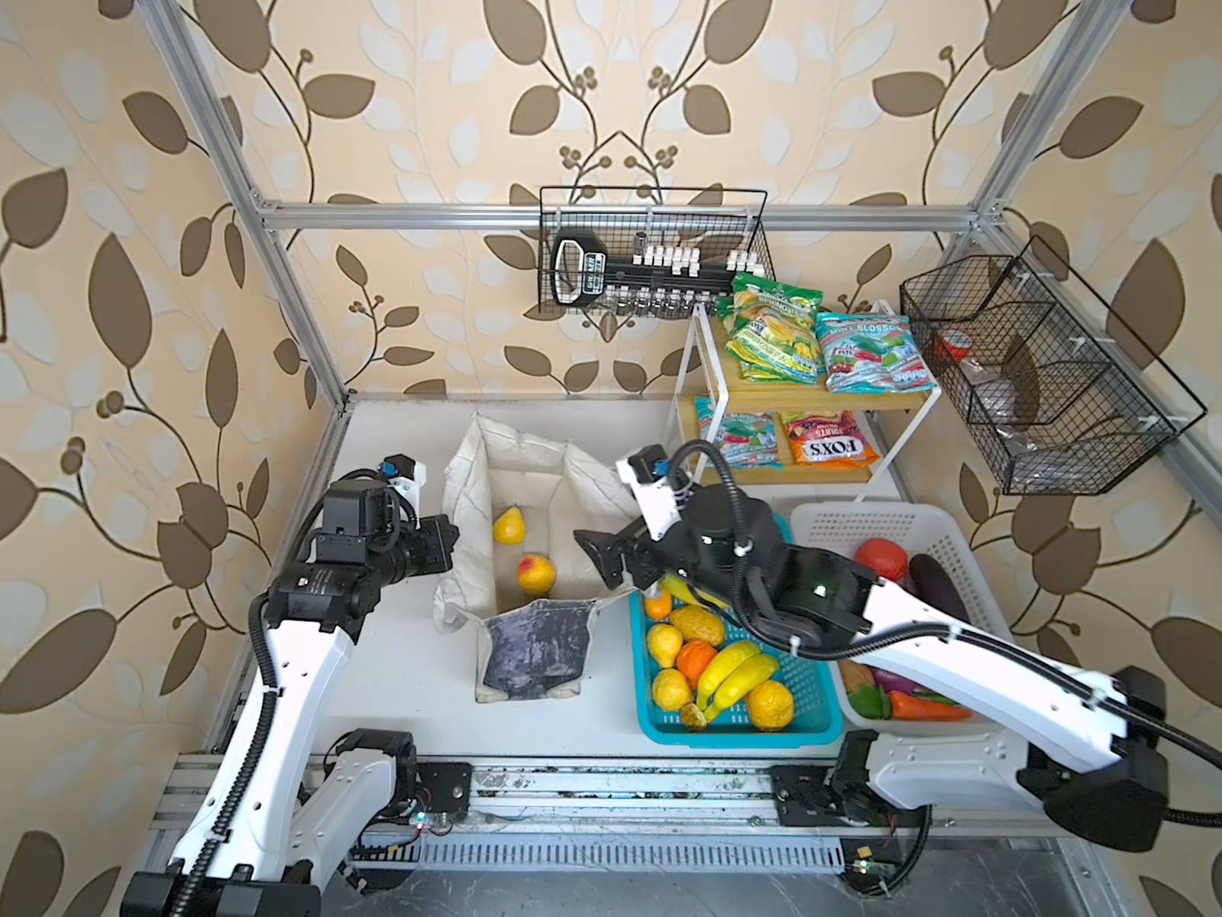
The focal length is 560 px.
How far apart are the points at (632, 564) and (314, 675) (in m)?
0.302
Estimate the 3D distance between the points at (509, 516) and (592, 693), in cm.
31.8
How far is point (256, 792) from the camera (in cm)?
40.8
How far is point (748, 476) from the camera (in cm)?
91.0
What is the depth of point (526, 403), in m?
1.223
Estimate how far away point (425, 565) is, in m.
0.665
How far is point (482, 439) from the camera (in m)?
0.824
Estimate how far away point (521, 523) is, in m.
0.982
